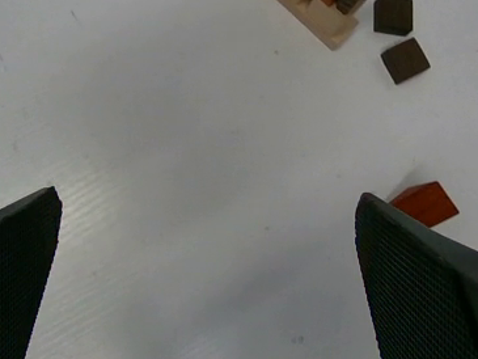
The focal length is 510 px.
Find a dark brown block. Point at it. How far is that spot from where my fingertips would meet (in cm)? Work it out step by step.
Where the fingertips would meet: at (204, 200), depth ~ 14.9 cm
Dark brown block: at (405, 60), depth ~ 42.5 cm
Ahead = object depth - fingertip depth = 42.5 - 14.9 = 27.6 cm
Right of the fingertips ~ 15.6 cm
Down from the fingertips ~ -8.3 cm
Straight-line distance = sqrt(ahead**2 + right**2 + down**2) = sqrt(27.6**2 + 15.6**2 + (-8.3)**2) = 32.8 cm
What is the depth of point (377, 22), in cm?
43.0
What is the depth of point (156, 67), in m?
0.404
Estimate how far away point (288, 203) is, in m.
0.398
